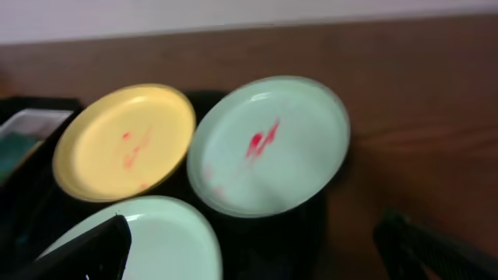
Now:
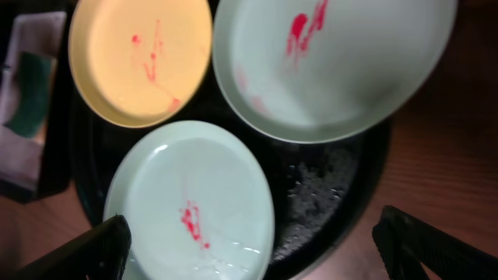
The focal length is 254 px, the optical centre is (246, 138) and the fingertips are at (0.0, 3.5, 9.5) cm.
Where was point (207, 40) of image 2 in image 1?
[186, 143]
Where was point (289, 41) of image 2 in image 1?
[248, 149]
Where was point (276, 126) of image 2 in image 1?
[231, 208]
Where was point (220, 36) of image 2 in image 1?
[198, 140]
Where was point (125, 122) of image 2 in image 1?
[88, 196]
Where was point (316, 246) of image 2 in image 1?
out of view
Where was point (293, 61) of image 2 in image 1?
[250, 161]
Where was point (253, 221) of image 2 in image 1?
out of view
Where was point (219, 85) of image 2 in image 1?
[188, 174]
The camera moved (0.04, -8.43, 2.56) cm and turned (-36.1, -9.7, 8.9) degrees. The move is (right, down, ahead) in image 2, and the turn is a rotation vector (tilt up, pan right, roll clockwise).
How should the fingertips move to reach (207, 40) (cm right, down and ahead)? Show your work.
In image 1: (186, 143)
Lens distortion: small
Corrected for the turn = (186, 143) rotated by (36.1, 9.7, -8.9) degrees = (211, -28)
Shift in y = -28 - 40 = -68 px
Pixels from centre = -28 - 138 = -166 px
Depth = (focal length * move down - pixels from centre * move ahead) / shift = (254 * (-8.43) - (-166) * 2.56) / (-68) = (-2141.22 - (-424.96)) / (-68) = -1716.26 / (-68) = 25.2 cm
Right of the camera: about -4.0 cm
Down from the camera: about -9.9 cm
From the fingertips = (right, down, depth) - fingertips = (-4.0, -9.9, 25.2) - (0.0, 3.5, 9.5) = (-4.0, -13.4, 15.7) cm
If I closed now, would that point be between the fingertips? no
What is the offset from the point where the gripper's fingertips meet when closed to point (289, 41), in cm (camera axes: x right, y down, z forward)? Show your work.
In image 1: (248, 149)
Lens distortion: small
Corrected for the turn = (248, 149) rotated by (36.1, 9.7, -8.9) degrees = (285, -37)
Shift in y = -37 - 41 = -78 px
Pixels from centre = -37 - 138 = -175 px
Depth = (focal length * move down - pixels from centre * move ahead) / shift = (254 * (-8.43) - (-175) * 2.56) / (-78) = (-2141.22 - (-448)) / (-78) = -1693.22 / (-78) = 21.7 cm
Right of the camera = (x - centre x) * depth / focal length = (289 - 246) * 21.7 / 254 = 3.7 cm
Down from the camera = (y - centre y) * depth / focal length = (41 - 138) * 21.7 / 254 = -8.3 cm
From the fingertips = (right, down, depth) - fingertips = (3.7, -8.3, 21.7) - (0.0, 3.5, 9.5) = (3.7, -11.8, 12.2) cm
If I closed now, would that point be between the fingertips? no
